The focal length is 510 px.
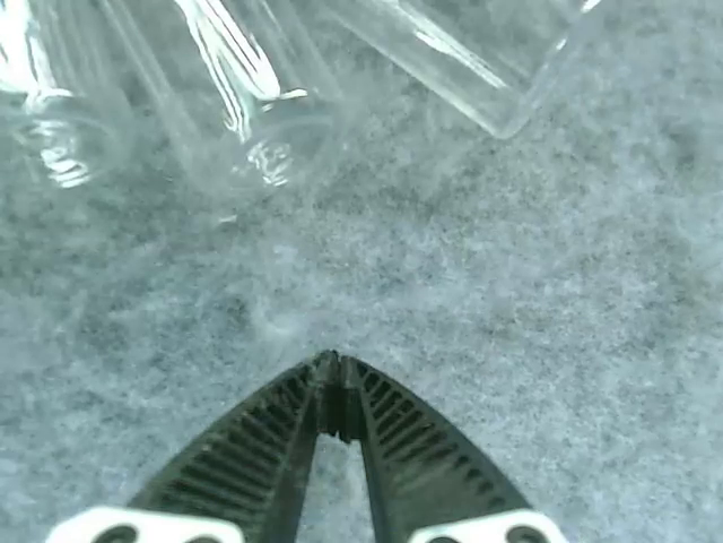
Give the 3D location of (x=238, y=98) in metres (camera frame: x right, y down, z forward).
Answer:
(-0.039, -0.049, 0.146)

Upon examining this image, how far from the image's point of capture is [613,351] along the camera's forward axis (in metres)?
0.14

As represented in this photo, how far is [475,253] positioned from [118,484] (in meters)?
0.11

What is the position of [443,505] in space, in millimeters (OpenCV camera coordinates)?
(11, 37, 81)

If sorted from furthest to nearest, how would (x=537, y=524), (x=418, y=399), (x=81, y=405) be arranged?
(x=81, y=405), (x=418, y=399), (x=537, y=524)

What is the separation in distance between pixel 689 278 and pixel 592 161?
42 millimetres

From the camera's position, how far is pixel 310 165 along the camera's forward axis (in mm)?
144

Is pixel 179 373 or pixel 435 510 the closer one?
pixel 435 510

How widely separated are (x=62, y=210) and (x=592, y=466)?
15.8 cm

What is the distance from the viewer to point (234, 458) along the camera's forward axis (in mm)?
91

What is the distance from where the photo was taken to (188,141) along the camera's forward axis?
0.14 m

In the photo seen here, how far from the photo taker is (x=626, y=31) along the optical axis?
153mm

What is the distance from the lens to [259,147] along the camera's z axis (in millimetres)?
144

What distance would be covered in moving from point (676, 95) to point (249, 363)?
0.474ft

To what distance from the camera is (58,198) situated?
0.14 metres

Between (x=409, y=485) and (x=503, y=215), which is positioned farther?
(x=503, y=215)

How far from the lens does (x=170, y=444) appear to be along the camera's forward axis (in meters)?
0.13

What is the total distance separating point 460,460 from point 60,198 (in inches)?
4.93

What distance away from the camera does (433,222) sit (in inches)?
5.62

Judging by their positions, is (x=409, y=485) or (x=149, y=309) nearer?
(x=409, y=485)

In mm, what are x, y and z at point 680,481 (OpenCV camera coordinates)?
(81, 55, 135)

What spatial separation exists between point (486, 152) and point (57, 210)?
120 millimetres

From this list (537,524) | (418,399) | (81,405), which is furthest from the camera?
(81,405)
